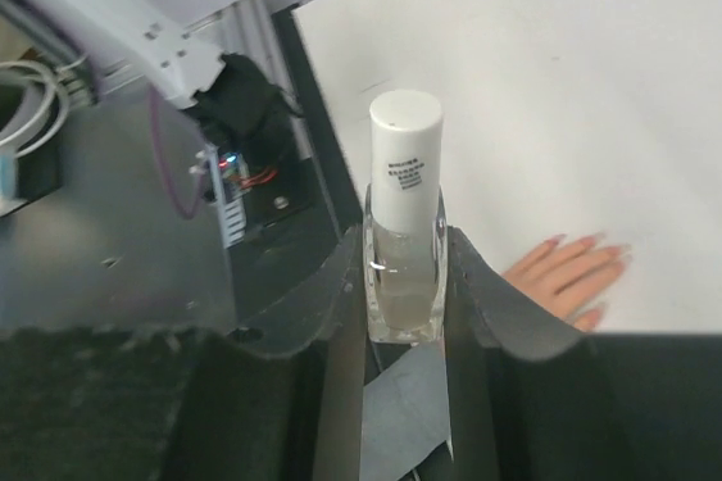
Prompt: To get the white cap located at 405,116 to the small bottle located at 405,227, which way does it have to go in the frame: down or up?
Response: down

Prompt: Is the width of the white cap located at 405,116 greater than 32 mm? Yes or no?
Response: No.

